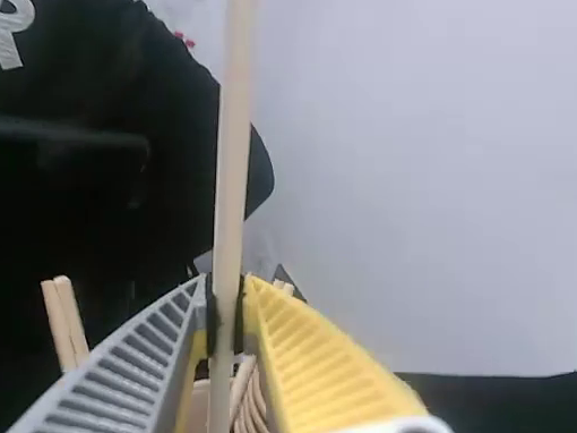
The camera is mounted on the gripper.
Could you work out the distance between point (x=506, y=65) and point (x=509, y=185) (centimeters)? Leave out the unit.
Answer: 14.0
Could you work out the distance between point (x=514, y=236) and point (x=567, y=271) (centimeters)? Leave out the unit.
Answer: 6.7
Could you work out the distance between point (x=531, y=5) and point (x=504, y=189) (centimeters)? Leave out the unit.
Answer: 20.9
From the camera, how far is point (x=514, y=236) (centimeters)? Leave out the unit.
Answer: 58.9
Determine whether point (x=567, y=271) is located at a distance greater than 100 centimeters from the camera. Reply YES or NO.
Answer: NO
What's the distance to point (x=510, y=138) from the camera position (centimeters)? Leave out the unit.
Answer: 59.8
